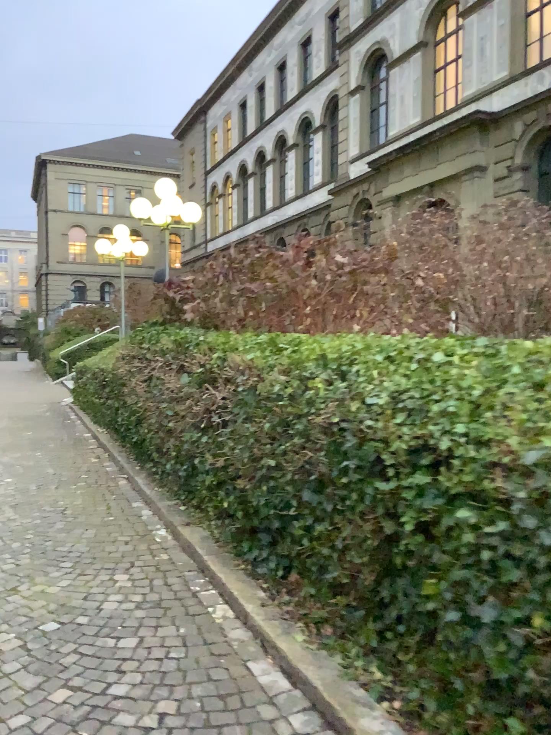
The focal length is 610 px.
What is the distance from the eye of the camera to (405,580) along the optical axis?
8.05 ft

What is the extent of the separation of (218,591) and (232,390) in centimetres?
128

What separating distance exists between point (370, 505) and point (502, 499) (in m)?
0.73

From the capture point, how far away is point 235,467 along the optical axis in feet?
12.2

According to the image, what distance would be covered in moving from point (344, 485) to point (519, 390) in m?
0.90

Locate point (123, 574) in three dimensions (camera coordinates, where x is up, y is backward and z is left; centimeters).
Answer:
(-131, -371, 92)

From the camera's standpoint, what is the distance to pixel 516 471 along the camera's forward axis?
1923mm

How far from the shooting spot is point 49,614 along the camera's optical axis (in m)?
3.19

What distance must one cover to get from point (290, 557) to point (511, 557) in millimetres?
1721

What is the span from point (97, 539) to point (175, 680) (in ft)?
6.43

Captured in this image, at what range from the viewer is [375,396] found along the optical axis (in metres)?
2.68

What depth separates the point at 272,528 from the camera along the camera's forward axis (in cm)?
348

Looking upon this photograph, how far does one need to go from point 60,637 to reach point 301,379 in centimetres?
176

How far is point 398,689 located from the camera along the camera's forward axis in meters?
2.32

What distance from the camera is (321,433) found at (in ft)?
9.67

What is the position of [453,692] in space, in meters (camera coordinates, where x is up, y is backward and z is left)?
(-1.17, -2.14, -0.63)

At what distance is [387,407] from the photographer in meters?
2.57

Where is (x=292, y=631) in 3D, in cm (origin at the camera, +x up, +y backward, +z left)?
(-127, -282, -9)
